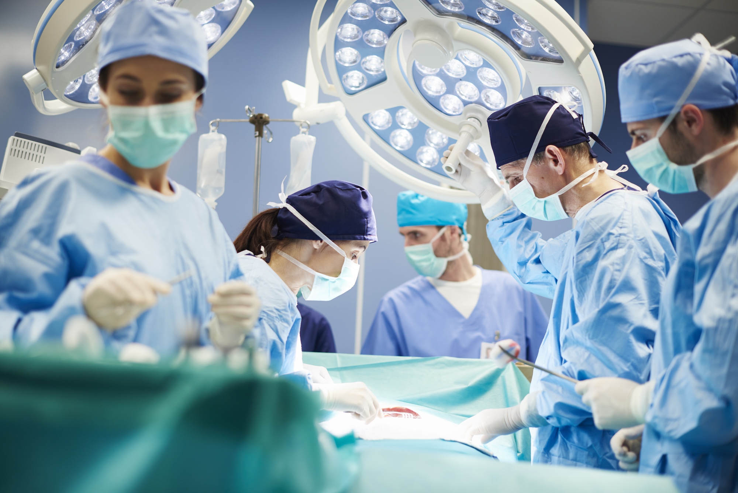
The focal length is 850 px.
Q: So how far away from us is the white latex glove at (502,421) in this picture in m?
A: 1.75 m
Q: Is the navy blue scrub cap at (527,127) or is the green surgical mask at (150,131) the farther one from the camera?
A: the navy blue scrub cap
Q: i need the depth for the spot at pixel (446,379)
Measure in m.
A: 2.22 m
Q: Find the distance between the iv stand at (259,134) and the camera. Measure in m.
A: 2.33 m
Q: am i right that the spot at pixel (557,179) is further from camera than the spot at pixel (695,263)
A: yes
